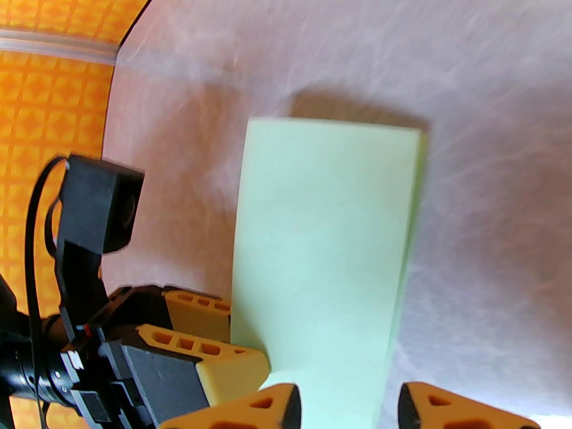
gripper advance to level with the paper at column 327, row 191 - 3 in
